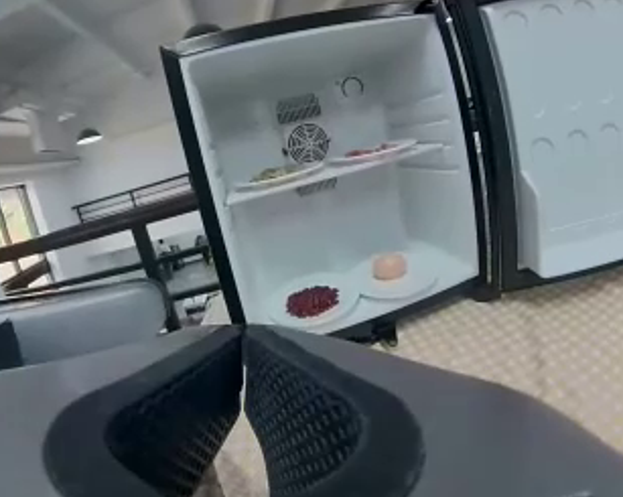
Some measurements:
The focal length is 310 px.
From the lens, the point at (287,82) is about 51cm away.
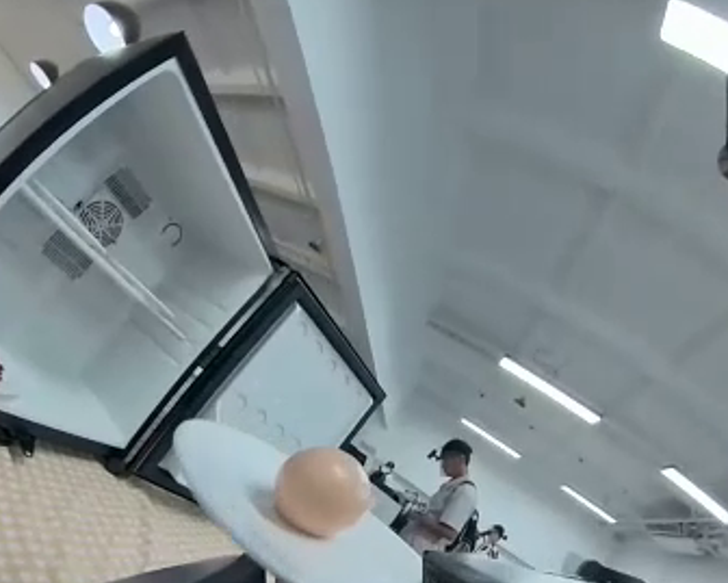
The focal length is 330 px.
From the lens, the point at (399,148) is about 226cm away.
